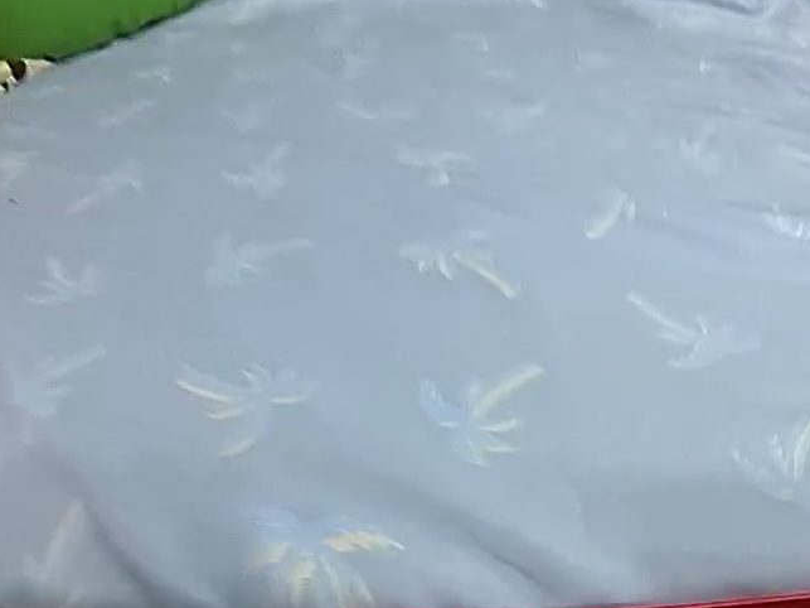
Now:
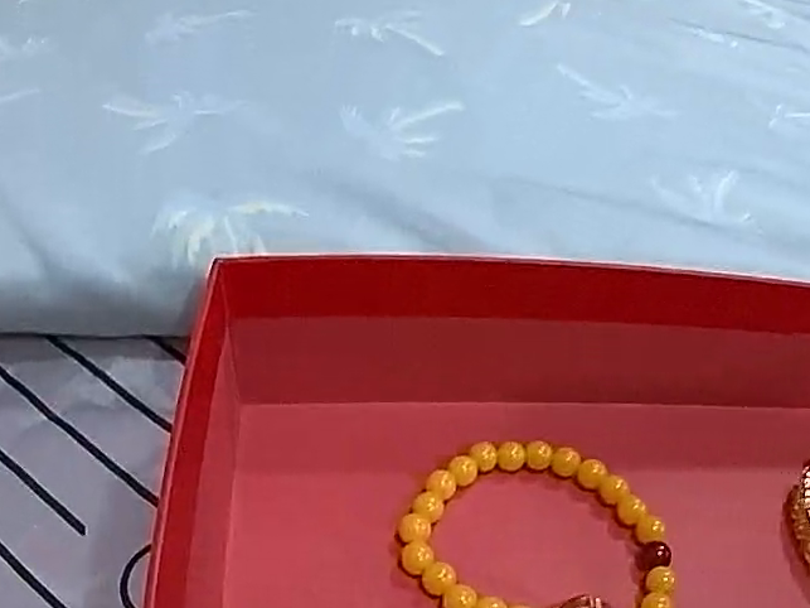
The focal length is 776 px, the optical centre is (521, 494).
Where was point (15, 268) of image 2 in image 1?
[119, 598]
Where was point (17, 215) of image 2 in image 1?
[110, 534]
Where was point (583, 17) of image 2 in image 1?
[649, 215]
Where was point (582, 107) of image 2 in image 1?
[659, 355]
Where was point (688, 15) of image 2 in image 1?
[752, 192]
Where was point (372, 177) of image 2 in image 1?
[460, 483]
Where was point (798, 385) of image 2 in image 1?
out of view
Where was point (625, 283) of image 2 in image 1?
out of view
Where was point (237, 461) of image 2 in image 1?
out of view
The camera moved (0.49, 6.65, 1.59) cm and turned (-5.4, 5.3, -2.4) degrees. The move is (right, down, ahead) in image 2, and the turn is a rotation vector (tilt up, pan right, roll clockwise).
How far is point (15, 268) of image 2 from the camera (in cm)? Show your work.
Match in image 1: (119, 598)
Lens distortion: too large to triangulate
Depth ≈ 17.1 cm
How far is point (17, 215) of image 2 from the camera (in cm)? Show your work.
Match in image 1: (110, 534)
Lens distortion: too large to triangulate
Depth ≈ 17.5 cm
